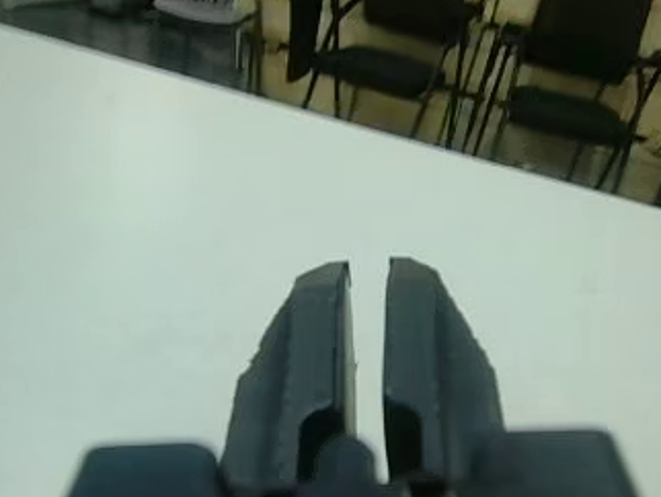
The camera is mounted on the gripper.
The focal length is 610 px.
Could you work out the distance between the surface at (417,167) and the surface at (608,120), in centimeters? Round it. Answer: 186
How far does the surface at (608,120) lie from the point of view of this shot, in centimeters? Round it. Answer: 213
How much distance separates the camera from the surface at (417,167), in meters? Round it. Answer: 0.54
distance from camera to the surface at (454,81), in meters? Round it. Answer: 2.47
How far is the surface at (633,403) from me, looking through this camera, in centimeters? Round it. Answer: 29
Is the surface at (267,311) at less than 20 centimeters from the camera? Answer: no
